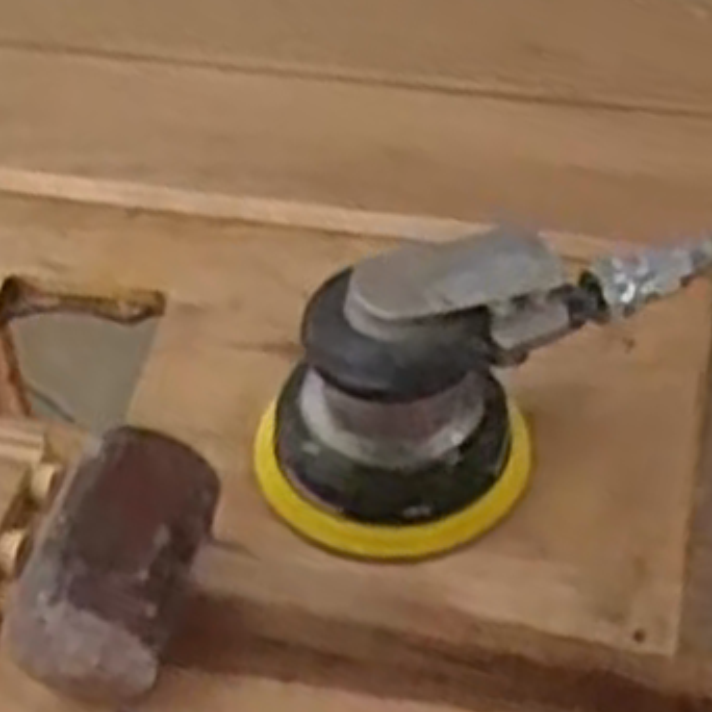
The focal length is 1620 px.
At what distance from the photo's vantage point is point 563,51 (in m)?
0.950

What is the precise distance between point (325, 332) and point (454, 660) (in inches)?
5.61

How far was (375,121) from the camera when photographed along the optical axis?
0.883m

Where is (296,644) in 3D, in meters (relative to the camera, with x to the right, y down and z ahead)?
(-0.024, 0.114, 0.635)

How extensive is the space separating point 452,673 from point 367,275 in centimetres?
16.2

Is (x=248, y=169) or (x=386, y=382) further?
(x=248, y=169)

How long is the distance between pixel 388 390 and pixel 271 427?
0.262 ft

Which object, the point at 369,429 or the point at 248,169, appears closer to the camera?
the point at 369,429

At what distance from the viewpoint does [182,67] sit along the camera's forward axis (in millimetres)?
943

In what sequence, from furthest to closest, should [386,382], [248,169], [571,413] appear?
1. [248,169]
2. [571,413]
3. [386,382]

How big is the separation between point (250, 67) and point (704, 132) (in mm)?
259

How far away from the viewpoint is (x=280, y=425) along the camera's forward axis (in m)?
0.711

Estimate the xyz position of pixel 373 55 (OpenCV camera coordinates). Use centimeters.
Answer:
(1.0, -16.9, 94.8)

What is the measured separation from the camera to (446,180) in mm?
849

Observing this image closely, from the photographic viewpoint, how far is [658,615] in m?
0.662

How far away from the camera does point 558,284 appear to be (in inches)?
27.10

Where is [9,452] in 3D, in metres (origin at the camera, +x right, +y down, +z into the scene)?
(-0.156, 0.044, 0.729)

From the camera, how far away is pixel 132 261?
839 mm

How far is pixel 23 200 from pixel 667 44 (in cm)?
36.8

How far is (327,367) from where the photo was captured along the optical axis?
657 millimetres

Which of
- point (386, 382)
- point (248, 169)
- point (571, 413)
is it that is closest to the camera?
point (386, 382)

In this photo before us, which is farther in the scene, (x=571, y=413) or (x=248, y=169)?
(x=248, y=169)
